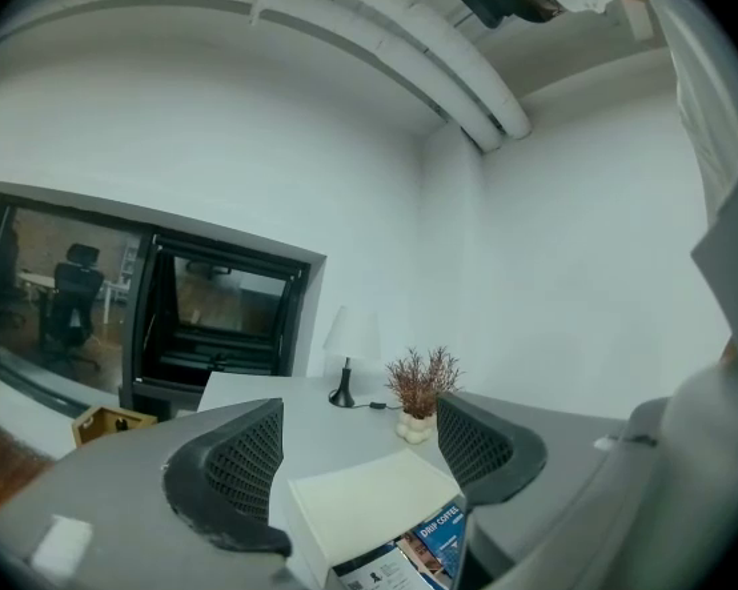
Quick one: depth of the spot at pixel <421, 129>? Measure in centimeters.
127.1
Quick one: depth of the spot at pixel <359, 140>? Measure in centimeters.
106.4
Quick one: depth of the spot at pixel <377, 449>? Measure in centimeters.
44.3
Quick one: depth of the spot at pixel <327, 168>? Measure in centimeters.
95.1
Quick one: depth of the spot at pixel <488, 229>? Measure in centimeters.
108.5
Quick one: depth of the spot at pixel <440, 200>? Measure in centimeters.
116.2
